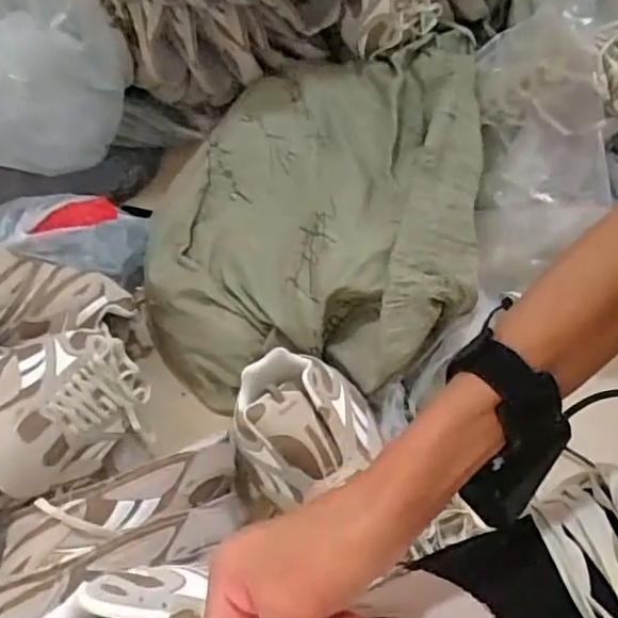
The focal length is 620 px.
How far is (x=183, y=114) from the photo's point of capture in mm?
1136

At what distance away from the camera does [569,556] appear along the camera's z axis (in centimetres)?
31.5

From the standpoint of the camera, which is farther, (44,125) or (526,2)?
(526,2)

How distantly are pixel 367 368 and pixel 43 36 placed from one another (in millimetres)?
679

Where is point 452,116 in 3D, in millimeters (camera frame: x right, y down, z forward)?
(200, -267, 850)

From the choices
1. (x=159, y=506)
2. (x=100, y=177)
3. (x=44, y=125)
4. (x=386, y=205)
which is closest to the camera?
(x=159, y=506)

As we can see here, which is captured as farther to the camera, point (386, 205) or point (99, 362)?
point (386, 205)

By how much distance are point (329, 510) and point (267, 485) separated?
46.6cm

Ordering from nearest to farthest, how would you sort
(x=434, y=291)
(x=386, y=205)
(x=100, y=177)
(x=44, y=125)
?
(x=434, y=291) → (x=386, y=205) → (x=44, y=125) → (x=100, y=177)

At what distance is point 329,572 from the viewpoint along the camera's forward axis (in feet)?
0.812

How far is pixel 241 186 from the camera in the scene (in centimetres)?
94.1

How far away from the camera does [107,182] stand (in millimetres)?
1112

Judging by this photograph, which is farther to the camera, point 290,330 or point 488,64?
point 488,64

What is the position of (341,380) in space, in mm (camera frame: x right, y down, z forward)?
(40, 85, 738)

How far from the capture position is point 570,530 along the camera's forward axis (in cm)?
32.7

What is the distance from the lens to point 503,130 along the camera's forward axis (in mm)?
968

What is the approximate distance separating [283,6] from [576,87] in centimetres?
46.2

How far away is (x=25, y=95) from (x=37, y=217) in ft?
0.570

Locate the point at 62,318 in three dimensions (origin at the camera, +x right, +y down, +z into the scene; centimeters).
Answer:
(-30.7, 1.1, 81.3)

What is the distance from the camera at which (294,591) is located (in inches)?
9.70

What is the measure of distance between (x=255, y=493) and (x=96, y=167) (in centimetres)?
64.4

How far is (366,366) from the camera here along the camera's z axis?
2.498 feet

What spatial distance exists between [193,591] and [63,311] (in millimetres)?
560
